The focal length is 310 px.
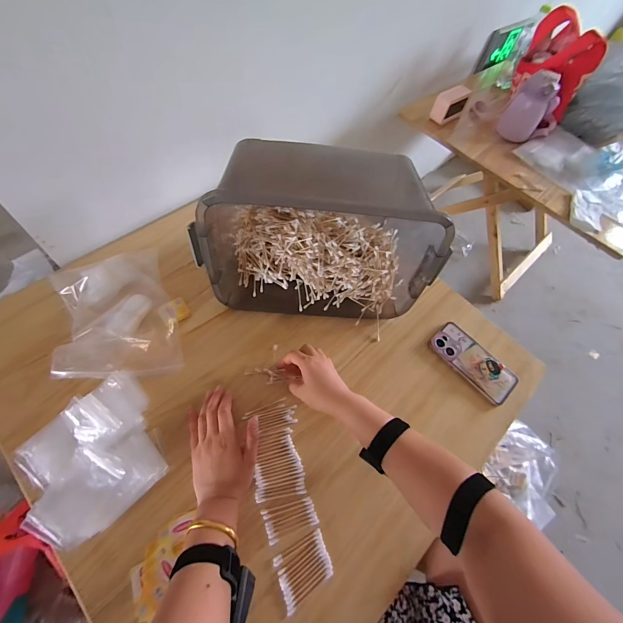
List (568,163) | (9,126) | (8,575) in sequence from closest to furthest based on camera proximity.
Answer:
(9,126) < (8,575) < (568,163)

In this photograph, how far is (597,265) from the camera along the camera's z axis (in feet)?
5.222

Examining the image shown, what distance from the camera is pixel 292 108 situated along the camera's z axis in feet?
2.908

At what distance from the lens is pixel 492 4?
172.7cm

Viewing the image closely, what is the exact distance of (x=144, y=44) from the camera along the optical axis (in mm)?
639

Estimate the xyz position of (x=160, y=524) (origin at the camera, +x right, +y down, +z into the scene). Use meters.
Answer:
(-0.214, 0.301, 0.441)

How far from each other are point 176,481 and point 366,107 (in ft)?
3.647

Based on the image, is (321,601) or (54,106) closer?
(321,601)

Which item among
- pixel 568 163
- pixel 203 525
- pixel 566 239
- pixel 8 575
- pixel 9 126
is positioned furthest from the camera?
pixel 566 239

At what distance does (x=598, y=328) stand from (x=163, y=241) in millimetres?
1753

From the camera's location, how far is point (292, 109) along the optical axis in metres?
0.884

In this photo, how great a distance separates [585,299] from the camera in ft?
5.426

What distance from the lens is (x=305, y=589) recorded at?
1.356 ft

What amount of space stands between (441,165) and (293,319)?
1.676 meters

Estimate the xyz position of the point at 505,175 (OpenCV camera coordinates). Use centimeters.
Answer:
(58.6, -41.1, 94.6)

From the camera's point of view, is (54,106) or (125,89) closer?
(54,106)

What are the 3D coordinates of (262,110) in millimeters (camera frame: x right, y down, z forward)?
(-131, -543, 846)

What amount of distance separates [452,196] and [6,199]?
172.3cm

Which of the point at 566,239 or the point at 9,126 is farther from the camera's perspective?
the point at 566,239

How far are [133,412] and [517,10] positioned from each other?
2.434 metres

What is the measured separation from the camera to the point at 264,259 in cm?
60.2

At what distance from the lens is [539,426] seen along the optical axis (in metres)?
1.129

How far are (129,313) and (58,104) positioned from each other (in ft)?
1.257
